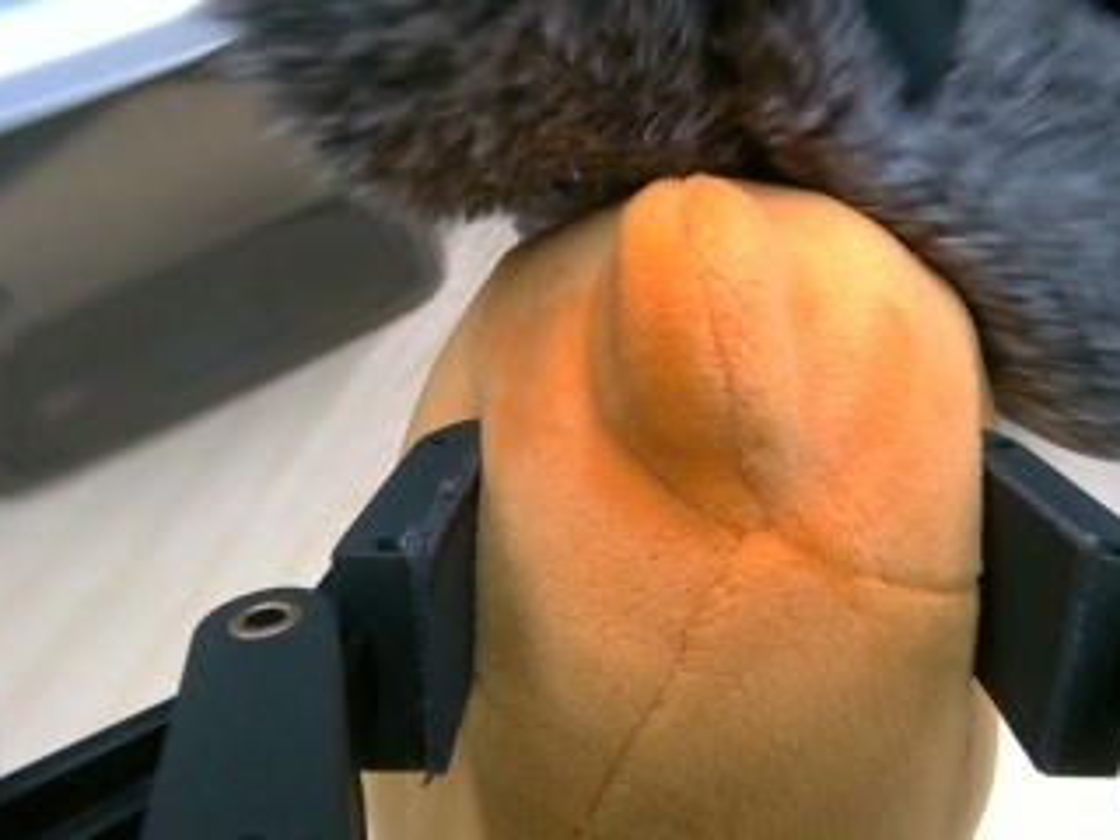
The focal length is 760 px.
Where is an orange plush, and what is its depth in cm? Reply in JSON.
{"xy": [708, 362], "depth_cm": 6.9}
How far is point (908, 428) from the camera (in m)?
0.08
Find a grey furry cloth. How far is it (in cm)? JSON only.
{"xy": [1062, 176], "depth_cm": 10.2}
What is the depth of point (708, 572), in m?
0.07
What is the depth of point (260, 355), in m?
0.30
